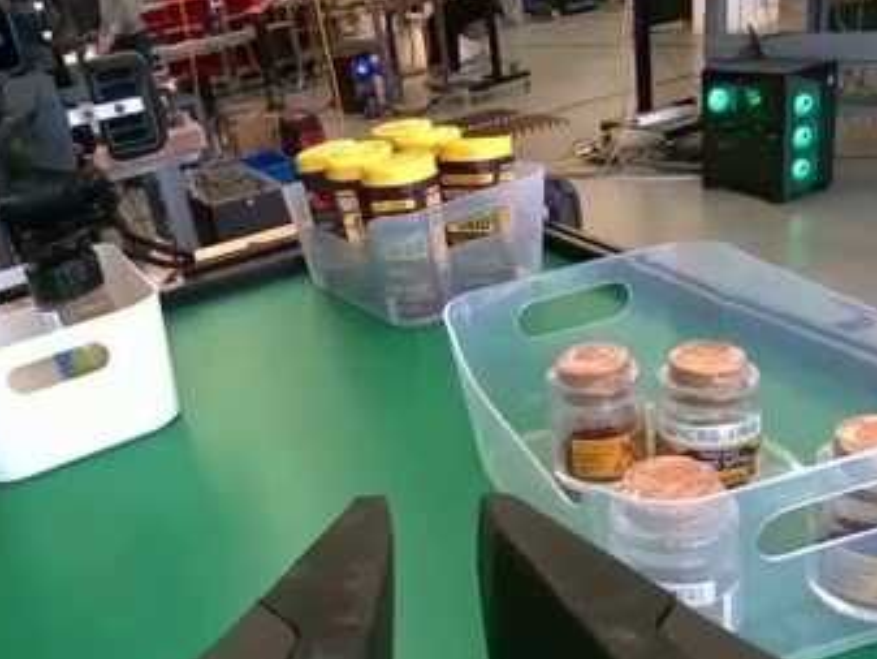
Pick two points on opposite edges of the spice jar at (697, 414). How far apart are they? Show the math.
True size: about 4.1 cm
Edges: (657, 414), (761, 414)
Size in the image = 761 - 657 = 104 px
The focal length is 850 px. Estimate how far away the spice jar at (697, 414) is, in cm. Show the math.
Distance = focal length * true size / size in the image = 850 * 4.1 / 104 = 33.5 cm
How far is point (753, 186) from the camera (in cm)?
331.1
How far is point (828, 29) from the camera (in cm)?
339.2
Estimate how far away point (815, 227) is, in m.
2.82
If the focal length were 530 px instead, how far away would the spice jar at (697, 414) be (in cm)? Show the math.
Distance = focal length * true size / size in the image = 530 * 4.1 / 104 = 20.9 cm
